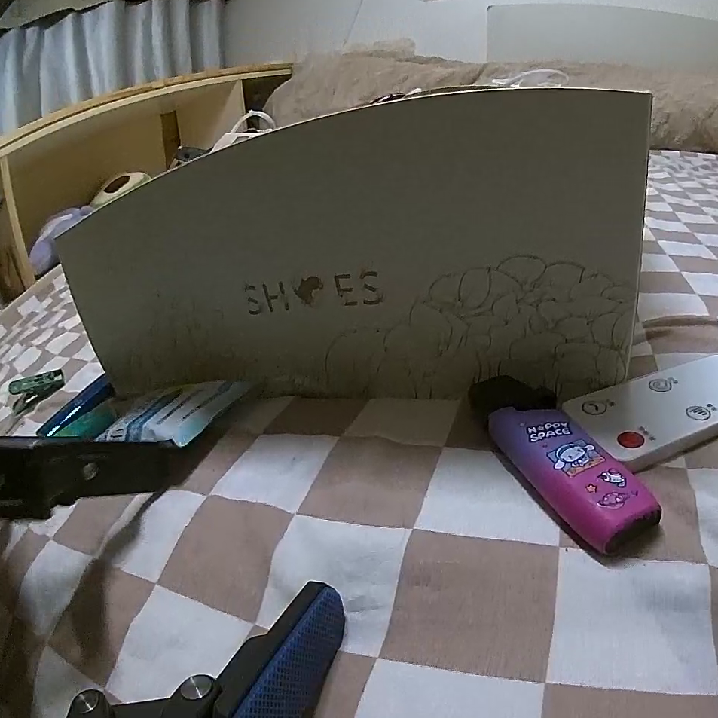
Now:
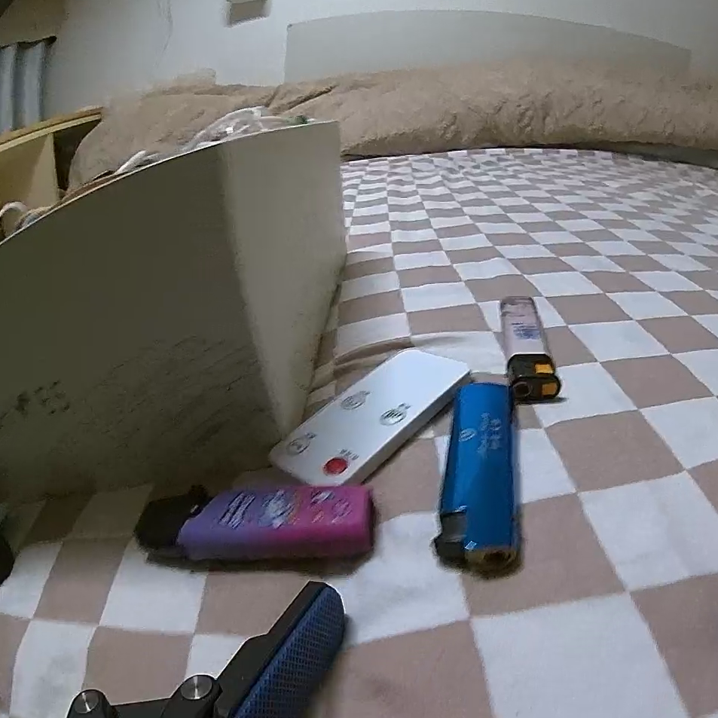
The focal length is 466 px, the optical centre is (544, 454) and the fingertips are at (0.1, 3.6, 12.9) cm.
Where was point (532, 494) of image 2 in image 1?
out of view
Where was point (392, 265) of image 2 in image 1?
[661, 249]
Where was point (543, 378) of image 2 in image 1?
out of view
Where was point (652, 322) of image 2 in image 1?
out of view
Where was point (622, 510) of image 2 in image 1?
out of view
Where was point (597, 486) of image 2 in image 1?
out of view
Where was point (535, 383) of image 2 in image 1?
out of view
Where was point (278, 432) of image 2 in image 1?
[616, 375]
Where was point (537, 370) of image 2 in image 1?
out of view
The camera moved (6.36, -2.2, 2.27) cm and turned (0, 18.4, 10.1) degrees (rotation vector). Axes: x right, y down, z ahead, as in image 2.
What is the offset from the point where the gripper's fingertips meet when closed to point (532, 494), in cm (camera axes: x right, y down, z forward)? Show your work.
In image 1: out of view, so can't triangulate
Estimated depth ~ 14.1 cm
Right of the camera = (x - centre x) * depth / focal length = (532 - 544) * 14.1 / 466 = -0.4 cm
Down from the camera = (y - centre y) * depth / focal length = (494 - 454) * 14.1 / 466 = 1.2 cm
From the fingertips = (right, down, depth) - fingertips = (-0.4, 1.2, 14.1) - (0.1, 3.6, 12.9) = (-0.5, -2.4, 1.2) cm
Between the fingers? no
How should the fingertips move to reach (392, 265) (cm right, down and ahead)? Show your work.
In image 1: (661, 249)
Lens distortion: too large to triangulate
Estimated depth ~ 30.1 cm
Right of the camera ~ -10.8 cm
Down from the camera ~ -13.5 cm
From the fingertips = (right, down, depth) - fingertips = (-10.8, -13.5, 30.1) - (0.1, 3.6, 12.9) = (-10.9, -17.1, 17.2) cm
Between the fingers? no
